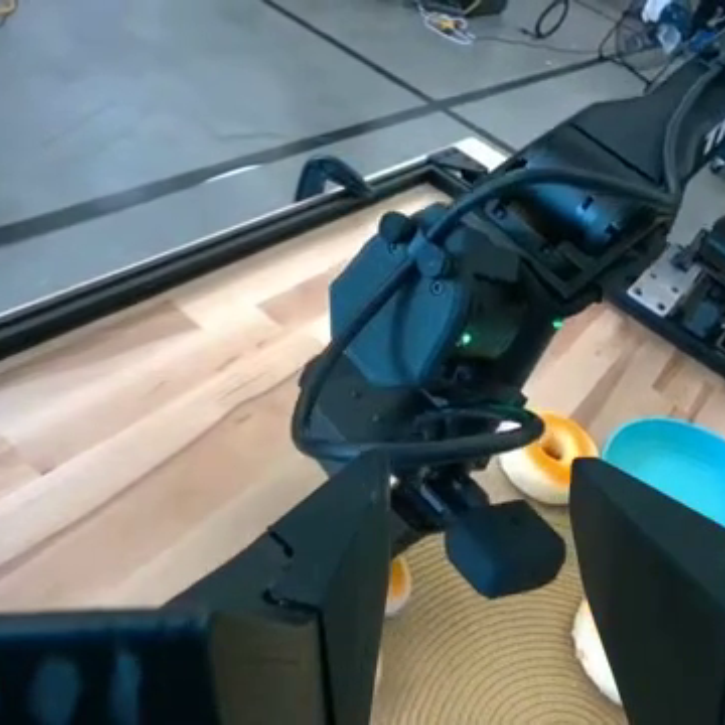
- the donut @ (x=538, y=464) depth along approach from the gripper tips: 346 millimetres
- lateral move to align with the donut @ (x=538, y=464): 71 millimetres right
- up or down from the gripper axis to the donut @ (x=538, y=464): down
